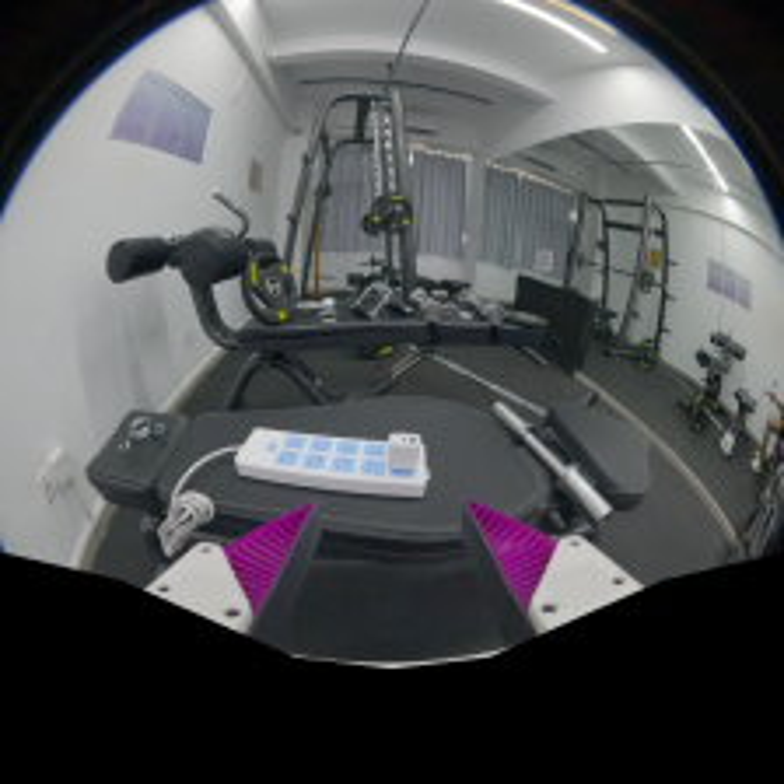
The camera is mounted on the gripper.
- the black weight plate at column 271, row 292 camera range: 93.9 centimetres
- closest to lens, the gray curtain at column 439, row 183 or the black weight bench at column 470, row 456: The black weight bench
